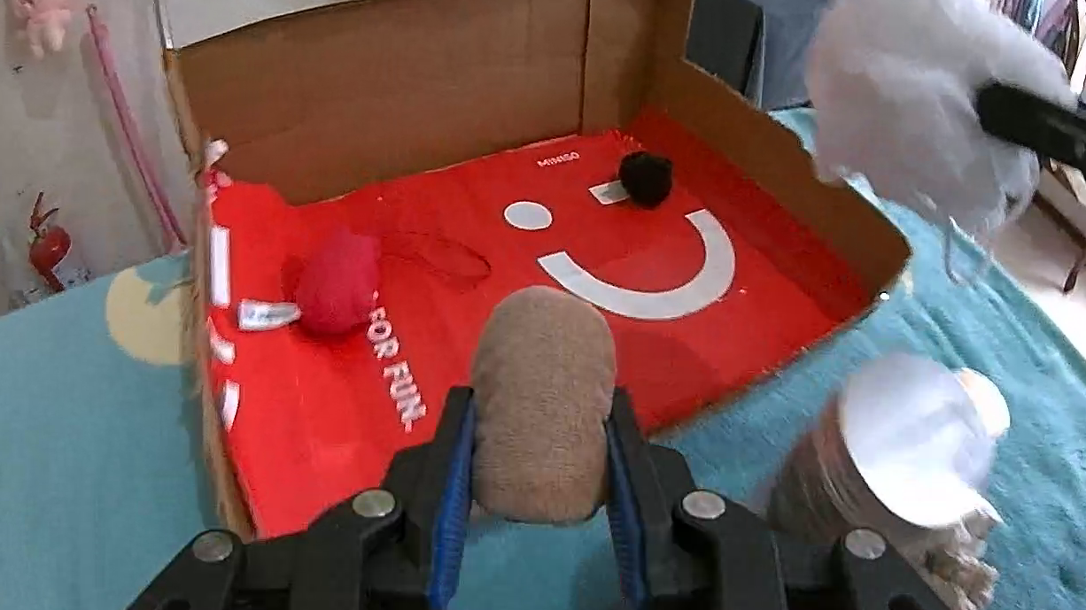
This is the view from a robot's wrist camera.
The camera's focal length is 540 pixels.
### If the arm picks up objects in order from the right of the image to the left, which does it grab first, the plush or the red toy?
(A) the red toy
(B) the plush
B

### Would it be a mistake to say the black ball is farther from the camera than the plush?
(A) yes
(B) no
B

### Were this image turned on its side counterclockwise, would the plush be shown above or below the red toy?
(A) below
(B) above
B

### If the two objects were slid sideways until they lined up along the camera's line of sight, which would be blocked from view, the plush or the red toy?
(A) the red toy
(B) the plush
A

